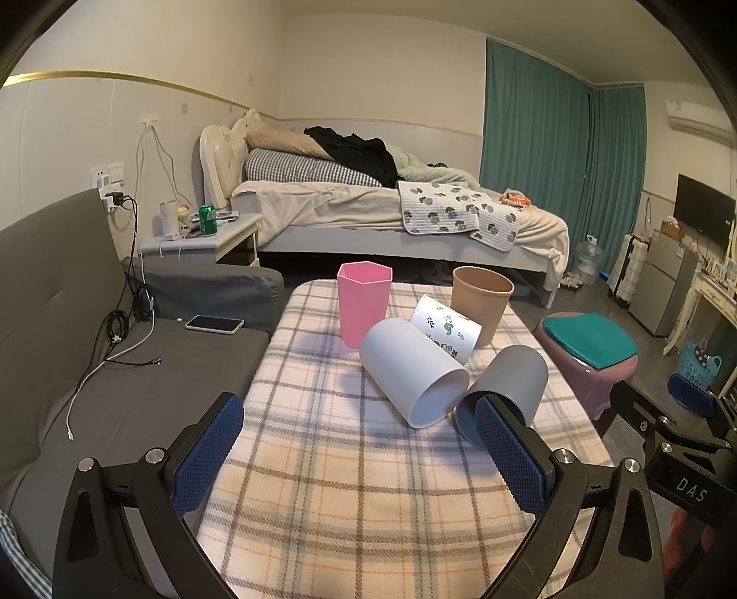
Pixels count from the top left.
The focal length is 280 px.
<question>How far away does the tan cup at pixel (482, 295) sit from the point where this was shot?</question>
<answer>326 millimeters</answer>
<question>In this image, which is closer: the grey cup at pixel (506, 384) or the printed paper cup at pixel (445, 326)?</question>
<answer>the grey cup</answer>
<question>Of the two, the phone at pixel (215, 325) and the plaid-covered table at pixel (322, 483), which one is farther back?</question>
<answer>the phone</answer>
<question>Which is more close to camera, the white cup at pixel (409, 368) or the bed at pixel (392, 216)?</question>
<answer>the white cup</answer>
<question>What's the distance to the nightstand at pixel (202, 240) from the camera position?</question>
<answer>865 millimeters</answer>
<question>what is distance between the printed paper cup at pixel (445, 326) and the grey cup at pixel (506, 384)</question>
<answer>114 millimeters</answer>
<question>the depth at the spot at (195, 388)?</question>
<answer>512 millimeters</answer>
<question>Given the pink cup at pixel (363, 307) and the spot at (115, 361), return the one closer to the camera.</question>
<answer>the pink cup at pixel (363, 307)</answer>
